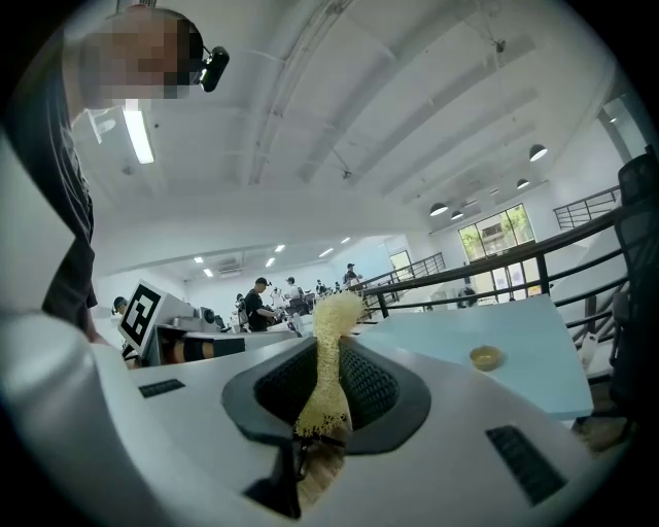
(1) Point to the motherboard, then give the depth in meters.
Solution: I can't see the motherboard here.
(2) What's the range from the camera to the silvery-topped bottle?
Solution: I'd need a view that shows the silvery-topped bottle, and this one doesn't.
